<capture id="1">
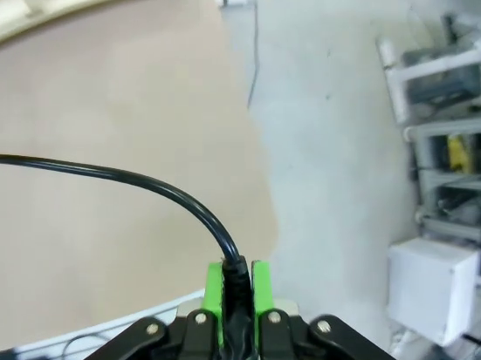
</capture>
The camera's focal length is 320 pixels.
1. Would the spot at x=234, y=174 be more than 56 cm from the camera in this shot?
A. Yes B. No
B
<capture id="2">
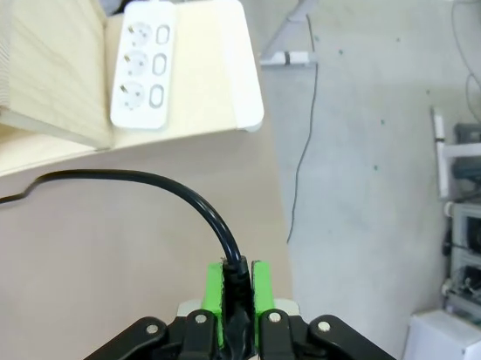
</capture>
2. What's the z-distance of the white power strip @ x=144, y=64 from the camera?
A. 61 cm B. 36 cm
B
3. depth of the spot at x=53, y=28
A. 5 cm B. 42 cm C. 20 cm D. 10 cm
C
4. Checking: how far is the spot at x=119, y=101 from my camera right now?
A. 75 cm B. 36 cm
B
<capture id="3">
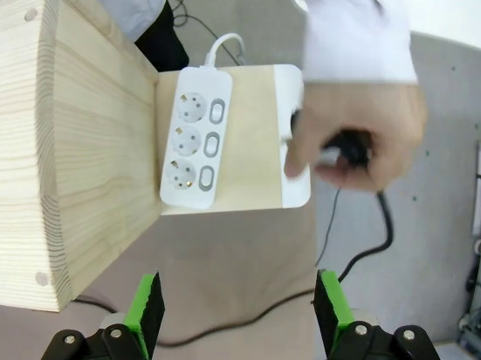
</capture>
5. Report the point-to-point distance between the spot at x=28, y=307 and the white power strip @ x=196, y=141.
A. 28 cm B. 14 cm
A
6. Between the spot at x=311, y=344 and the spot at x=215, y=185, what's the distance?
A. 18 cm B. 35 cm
B
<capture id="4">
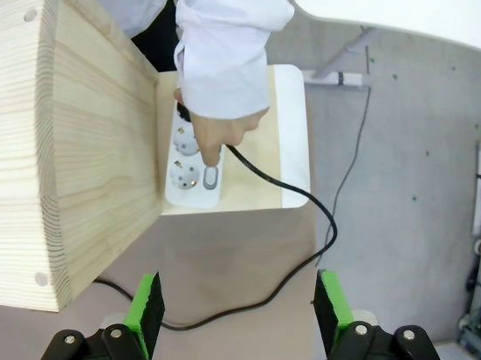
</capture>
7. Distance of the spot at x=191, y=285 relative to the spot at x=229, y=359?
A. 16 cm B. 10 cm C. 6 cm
A
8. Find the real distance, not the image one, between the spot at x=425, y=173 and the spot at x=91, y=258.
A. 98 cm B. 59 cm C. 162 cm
C
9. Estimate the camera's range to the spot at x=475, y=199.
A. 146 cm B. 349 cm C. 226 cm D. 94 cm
A
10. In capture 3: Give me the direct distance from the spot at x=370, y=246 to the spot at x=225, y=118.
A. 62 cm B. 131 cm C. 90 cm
B
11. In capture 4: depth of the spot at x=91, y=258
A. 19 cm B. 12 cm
A
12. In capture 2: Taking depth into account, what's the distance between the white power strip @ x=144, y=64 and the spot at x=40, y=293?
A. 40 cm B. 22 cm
A
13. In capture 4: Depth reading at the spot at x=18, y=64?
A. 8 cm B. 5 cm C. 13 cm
C
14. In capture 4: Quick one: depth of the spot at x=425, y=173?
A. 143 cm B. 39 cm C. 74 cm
A
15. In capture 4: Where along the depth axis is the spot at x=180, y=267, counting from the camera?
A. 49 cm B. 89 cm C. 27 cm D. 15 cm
A
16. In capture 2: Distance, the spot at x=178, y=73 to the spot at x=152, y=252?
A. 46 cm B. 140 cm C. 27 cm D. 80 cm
C
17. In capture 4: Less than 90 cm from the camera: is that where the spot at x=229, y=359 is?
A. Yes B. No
A
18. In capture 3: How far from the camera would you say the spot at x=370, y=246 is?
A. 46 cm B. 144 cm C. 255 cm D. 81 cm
B
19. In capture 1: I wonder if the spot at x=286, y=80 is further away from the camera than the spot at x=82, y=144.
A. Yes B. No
A
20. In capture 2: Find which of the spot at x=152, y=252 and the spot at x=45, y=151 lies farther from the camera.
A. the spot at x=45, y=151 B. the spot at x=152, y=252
B
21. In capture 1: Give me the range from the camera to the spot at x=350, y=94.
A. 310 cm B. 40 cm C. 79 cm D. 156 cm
D
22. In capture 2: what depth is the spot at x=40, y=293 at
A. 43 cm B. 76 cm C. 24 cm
A
